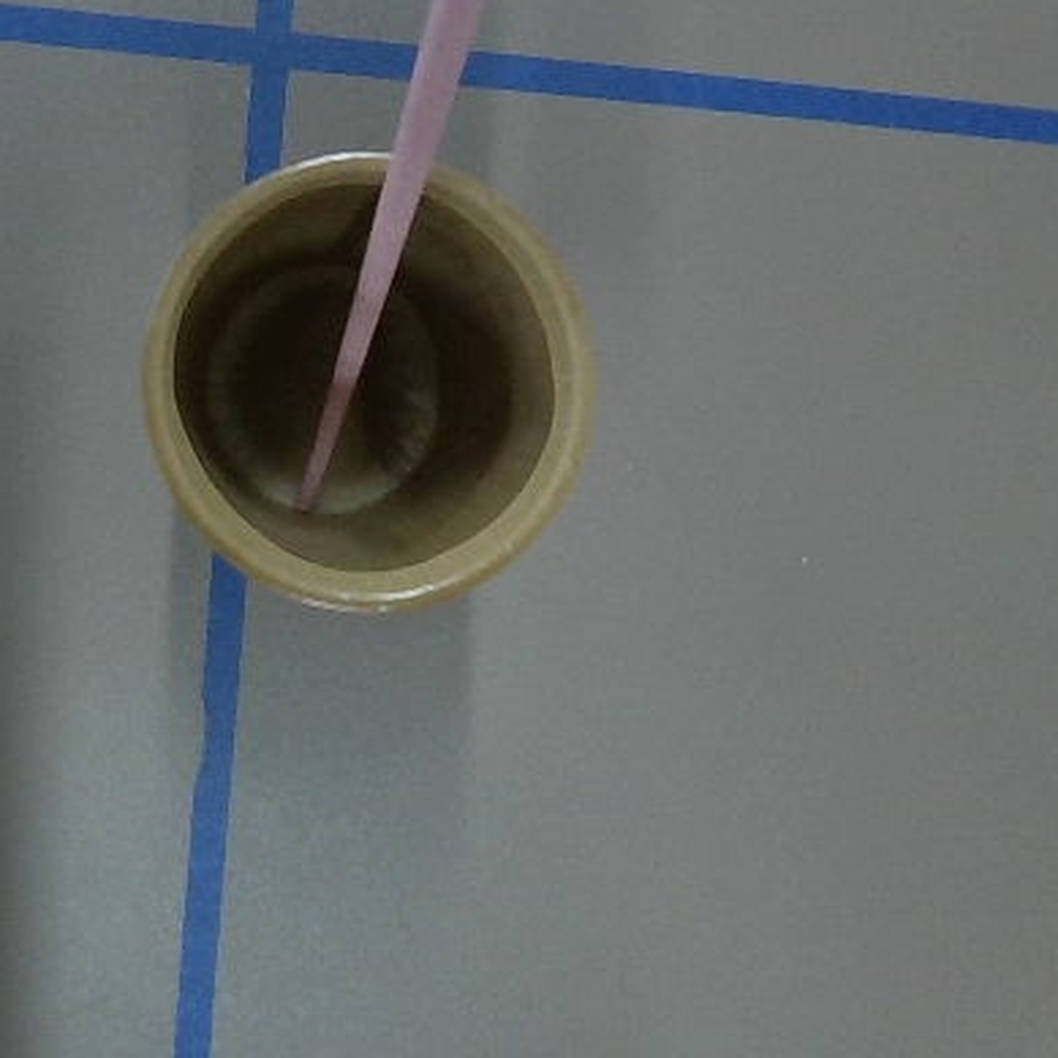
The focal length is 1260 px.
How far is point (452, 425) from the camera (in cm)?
33.2
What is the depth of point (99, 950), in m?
0.347
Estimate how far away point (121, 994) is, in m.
0.348
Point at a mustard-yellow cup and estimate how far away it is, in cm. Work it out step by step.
Location: (564, 409)
Edges: (169, 283), (570, 484)
Size in the image = √((570 − 169)² + (484 − 283)²) = 449 px
Real size ≈ 8.0 cm
Distance = focal length × real size / size in the image = 1260 × 8.0 / 449 = 22.4 cm
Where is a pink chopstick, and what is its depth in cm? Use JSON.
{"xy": [414, 134], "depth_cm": 20.6}
